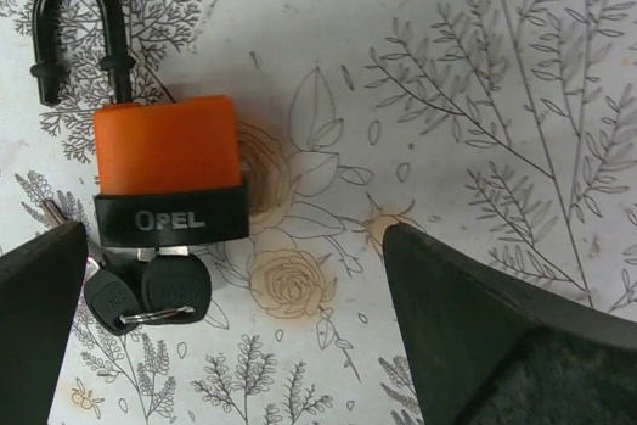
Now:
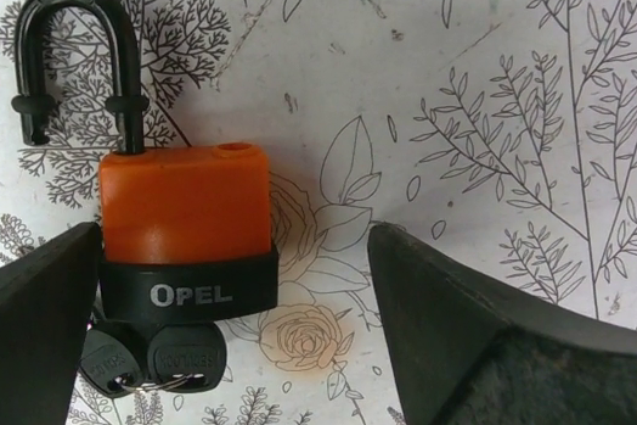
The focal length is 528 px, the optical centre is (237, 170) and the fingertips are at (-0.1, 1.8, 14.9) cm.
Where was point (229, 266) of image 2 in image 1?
[201, 195]
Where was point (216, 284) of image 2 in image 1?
[190, 210]
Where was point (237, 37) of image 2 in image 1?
[207, 5]
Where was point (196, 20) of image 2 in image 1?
out of view
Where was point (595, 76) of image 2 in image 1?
[530, 16]
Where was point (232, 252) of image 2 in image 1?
[204, 183]
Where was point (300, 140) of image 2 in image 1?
[268, 93]
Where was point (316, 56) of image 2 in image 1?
[273, 17]
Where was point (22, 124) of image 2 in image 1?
[39, 88]
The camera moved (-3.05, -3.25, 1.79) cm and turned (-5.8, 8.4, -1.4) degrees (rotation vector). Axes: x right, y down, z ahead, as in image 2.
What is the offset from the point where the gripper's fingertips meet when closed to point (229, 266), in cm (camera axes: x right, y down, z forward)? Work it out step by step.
Same point in image 1: (201, 195)
Lens distortion: small
Without the rotation = (201, 195) rotated by (5.8, -8.4, 1.4) degrees = (122, 140)
Parallax in y = 140 - 266 = -126 px
Pixels from centre = 140 - 170 = -30 px
Depth = (focal length · move down - pixels from centre · move ahead) / parallax = (528 · (-3.25) - (-30) · 1.79) / (-126) = (-1716 - (-53.7)) / (-126) = -1662.3 / (-126) = 13.2 cm
Right of the camera = (x - centre x) · depth / focal length = (229 - 237) · 13.2 / 528 = -0.2 cm
Down from the camera = (y - centre y) · depth / focal length = (266 - 170) · 13.2 / 528 = 2.4 cm
From the fingertips = (right, down, depth) - fingertips = (-0.2, 2.4, 13.2) - (-0.1, 1.8, 14.9) = (-0.1, 0.6, -1.7) cm
Would closing now pinch that exact spot? yes
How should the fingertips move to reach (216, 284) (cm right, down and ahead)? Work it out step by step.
Same point in image 1: (190, 210)
Lens distortion: small
Without the rotation = (190, 210) rotated by (5.8, -8.4, 1.4) degrees = (110, 155)
Parallax in y = 155 - 284 = -129 px
Pixels from centre = 155 - 170 = -15 px
Depth = (focal length · move down - pixels from centre · move ahead) / parallax = (528 · (-3.25) - (-15) · 1.79) / (-129) = (-1716 - (-26.85)) / (-129) = -1689.15 / (-129) = 13.1 cm
Right of the camera = (x - centre x) · depth / focal length = (216 - 237) · 13.1 / 528 = -0.5 cm
Down from the camera = (y - centre y) · depth / focal length = (284 - 170) · 13.1 / 528 = 2.8 cm
From the fingertips = (right, down, depth) - fingertips = (-0.5, 2.8, 13.1) - (-0.1, 1.8, 14.9) = (-0.4, 1.0, -1.8) cm
Would closing now pinch that exact spot? yes
